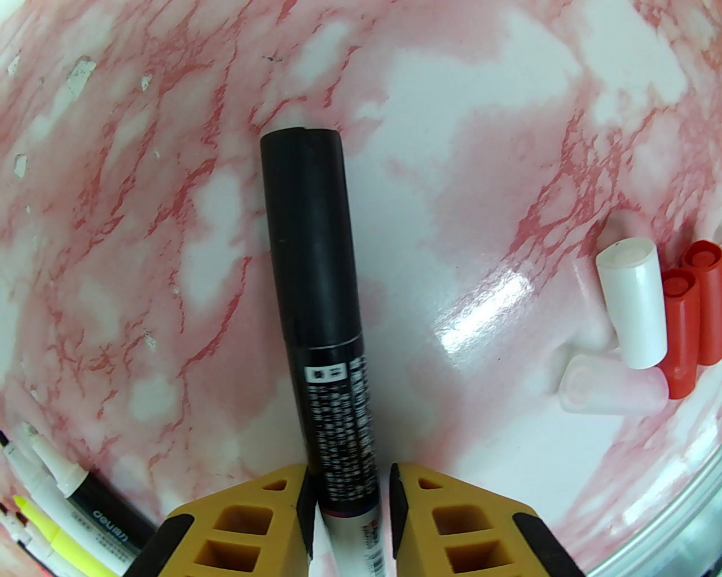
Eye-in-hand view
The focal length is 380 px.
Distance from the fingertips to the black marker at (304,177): seven centimetres.
